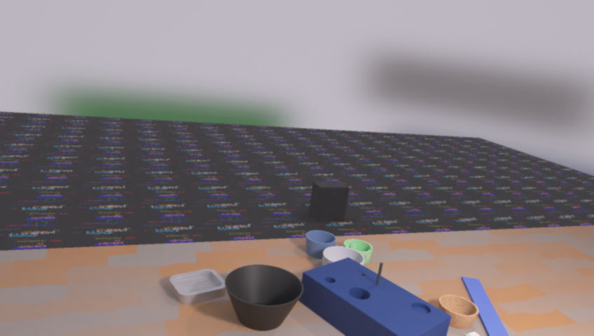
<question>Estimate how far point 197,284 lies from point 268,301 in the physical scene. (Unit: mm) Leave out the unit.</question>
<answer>113</answer>
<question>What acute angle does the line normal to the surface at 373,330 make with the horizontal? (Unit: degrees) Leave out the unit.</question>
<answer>0</answer>
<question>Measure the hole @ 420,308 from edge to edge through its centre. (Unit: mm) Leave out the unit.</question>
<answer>27</answer>
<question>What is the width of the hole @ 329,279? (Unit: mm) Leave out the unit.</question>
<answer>17</answer>
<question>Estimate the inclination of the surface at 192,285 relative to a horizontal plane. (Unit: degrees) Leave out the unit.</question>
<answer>0</answer>
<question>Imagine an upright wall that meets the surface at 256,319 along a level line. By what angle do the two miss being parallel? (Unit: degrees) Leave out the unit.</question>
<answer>23</answer>
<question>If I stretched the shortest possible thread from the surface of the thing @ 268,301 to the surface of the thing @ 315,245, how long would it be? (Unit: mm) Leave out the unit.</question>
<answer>163</answer>
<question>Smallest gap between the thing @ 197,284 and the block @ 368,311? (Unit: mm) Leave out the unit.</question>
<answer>113</answer>
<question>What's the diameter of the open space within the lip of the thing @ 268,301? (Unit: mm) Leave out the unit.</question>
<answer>106</answer>
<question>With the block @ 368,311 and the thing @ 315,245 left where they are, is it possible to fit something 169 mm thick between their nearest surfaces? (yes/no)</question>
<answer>No</answer>
